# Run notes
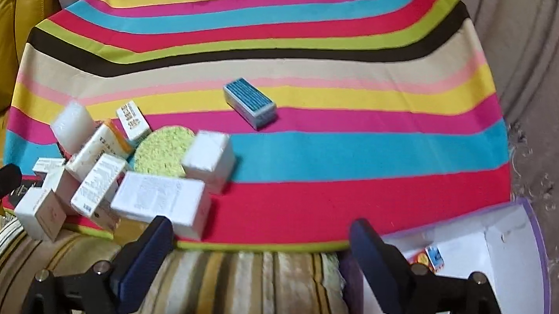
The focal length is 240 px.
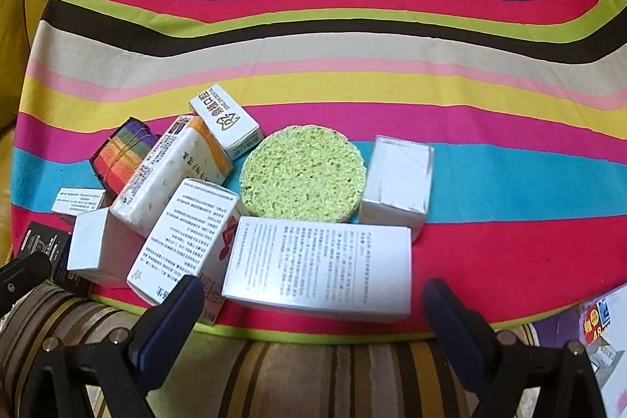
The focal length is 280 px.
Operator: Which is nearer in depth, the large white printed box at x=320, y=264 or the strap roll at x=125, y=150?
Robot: The large white printed box
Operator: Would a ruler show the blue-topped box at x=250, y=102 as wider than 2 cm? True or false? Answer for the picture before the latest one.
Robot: True
